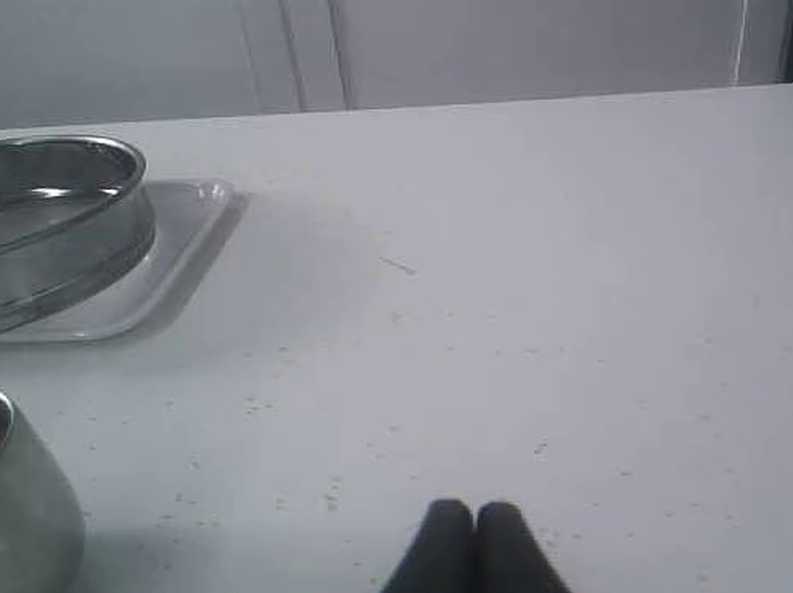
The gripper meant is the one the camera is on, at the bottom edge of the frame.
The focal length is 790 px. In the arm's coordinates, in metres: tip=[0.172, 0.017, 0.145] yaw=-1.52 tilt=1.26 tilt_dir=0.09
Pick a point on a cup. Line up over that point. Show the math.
Cup: pixel (16, 510)
Spot straight below the gripper: below the image
Offset right in the image ≈ -0.167 m
Offset up in the image ≈ 0.112 m
Image right, in the arm's axes = (cos(yaw), sin(yaw)) = (cos(-1.52), sin(-1.52)) = (0.051, -0.999)
Image up, in the arm's axes = (-sin(yaw), cos(yaw)) = (0.999, 0.051)
Move = offset right × image right + offset up × image up = -0.167 × (0.051, -0.999) + 0.112 × (0.999, 0.051) = (0.103, 0.173) m
Goal = tip + move = (0.172, 0.017) + (0.103, 0.173) = (0.275, 0.190) m
Distance to move = √(0.103² + 0.173²) = 0.201 m
Already lined up (within 0.02 m)? 0.201 ≥ 0.02, so no
